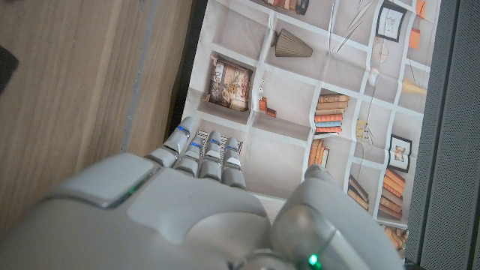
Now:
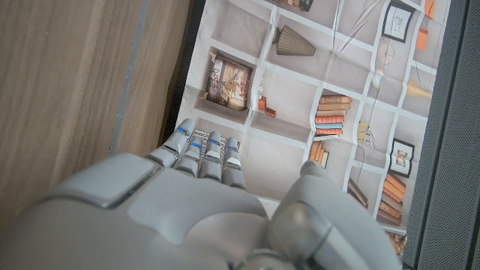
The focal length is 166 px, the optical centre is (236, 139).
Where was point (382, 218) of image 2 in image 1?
[383, 213]
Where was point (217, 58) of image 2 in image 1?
[218, 62]
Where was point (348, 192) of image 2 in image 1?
[349, 188]
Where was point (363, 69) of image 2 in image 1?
[359, 68]
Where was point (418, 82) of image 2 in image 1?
[412, 80]
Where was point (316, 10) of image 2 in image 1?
[312, 14]
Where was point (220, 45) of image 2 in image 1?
[221, 49]
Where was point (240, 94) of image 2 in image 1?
[241, 95]
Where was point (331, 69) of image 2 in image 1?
[328, 69]
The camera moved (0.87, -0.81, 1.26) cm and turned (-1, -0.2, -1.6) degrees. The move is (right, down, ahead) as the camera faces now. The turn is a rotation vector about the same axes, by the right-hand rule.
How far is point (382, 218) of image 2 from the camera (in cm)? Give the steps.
Same point in image 1: (383, 213)
Lens distortion: small, but non-square pixels can throw off triangulation
Depth by eye ≈ 56.1 cm
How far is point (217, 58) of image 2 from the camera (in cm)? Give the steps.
Same point in image 1: (218, 62)
Lens distortion: small, but non-square pixels can throw off triangulation
Depth by eye ≈ 45.3 cm
